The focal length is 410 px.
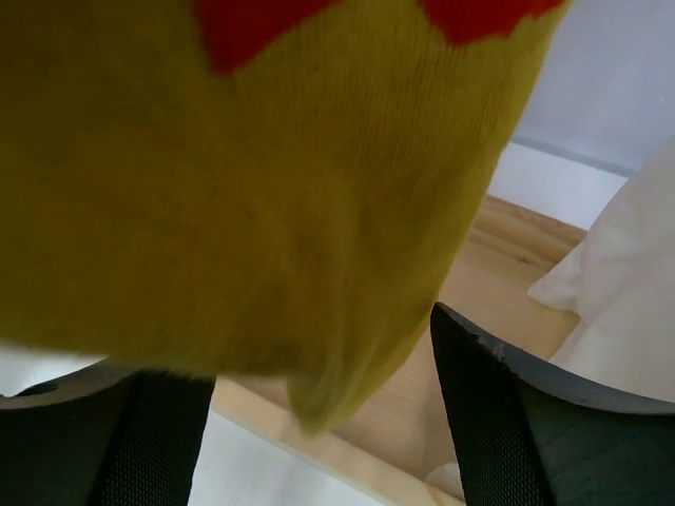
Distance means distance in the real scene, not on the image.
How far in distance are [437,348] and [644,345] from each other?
0.463 feet

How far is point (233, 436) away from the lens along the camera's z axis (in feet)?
0.92

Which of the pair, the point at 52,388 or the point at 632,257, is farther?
the point at 632,257

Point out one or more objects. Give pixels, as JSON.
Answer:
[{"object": "mustard sock", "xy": [264, 179]}]

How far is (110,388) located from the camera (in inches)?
2.97

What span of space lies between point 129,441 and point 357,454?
17.8cm

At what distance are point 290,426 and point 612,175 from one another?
40.6 cm

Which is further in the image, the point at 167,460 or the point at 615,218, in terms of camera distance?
the point at 615,218

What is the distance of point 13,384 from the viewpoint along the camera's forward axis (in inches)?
11.57

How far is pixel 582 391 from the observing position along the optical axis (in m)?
0.08

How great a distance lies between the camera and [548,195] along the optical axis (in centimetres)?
40.6

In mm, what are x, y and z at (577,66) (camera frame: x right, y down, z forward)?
(230, -182, 392)

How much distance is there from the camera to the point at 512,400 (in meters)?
0.08

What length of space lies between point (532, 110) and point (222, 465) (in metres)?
0.45

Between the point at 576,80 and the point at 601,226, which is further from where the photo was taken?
the point at 576,80

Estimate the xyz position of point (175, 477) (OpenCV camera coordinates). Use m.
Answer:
(-0.040, 0.055, 0.102)

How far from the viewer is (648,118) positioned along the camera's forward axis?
403 millimetres

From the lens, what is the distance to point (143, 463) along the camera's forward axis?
3.35 inches
